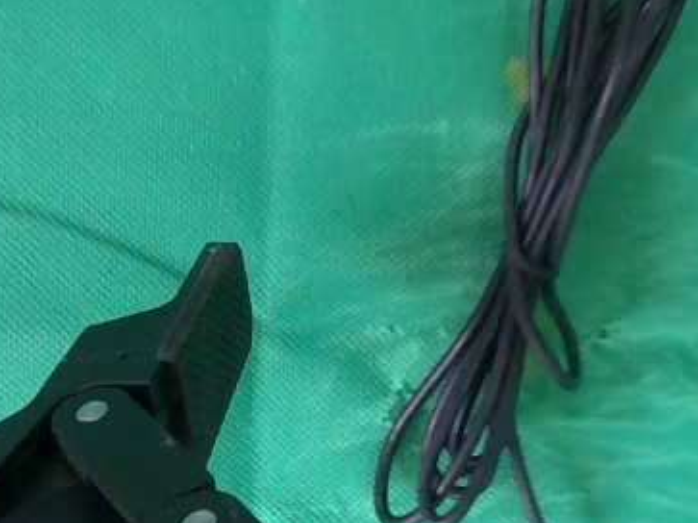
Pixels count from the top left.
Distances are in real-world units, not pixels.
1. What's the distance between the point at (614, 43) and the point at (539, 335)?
Approximately 6.2 cm.
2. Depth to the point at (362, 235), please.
Approximately 17.9 cm.
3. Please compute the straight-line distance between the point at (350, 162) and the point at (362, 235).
Approximately 1.6 cm.
